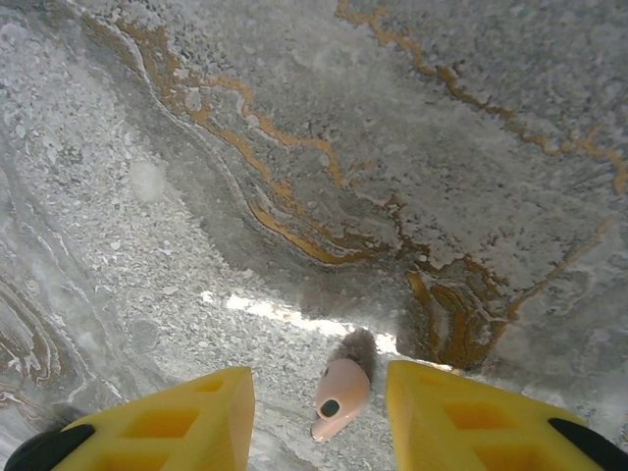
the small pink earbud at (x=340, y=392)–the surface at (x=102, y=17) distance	11.3 centimeters.
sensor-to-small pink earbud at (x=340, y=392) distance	9.6 centimeters.
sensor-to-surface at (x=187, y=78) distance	9.5 centimeters.
